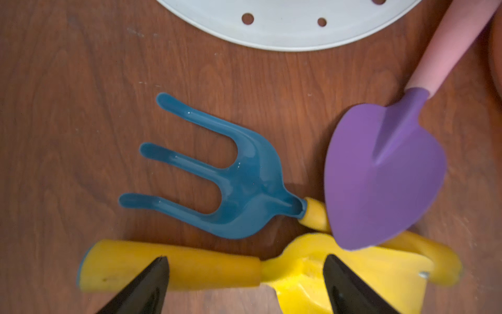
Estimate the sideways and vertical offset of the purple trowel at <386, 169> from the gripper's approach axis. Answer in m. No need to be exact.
right 0.10m; up 0.03m
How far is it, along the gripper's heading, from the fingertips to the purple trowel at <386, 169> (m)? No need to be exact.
~0.04m
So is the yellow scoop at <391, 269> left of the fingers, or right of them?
right
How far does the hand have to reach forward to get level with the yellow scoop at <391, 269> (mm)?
~7mm
